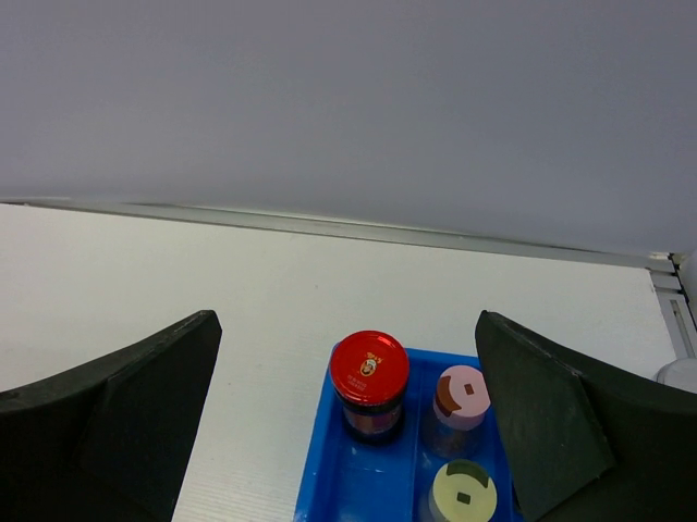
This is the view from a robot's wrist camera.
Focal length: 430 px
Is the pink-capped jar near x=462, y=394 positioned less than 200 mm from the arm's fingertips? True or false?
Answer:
false
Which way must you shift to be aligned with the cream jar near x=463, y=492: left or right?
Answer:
right
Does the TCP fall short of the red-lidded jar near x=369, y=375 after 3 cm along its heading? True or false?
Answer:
true
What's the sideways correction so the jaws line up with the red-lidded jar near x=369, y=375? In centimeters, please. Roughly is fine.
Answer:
2 cm right
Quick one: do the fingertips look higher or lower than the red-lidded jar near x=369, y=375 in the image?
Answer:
higher
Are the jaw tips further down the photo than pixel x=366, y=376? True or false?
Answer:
false
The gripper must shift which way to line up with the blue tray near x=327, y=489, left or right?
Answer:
left
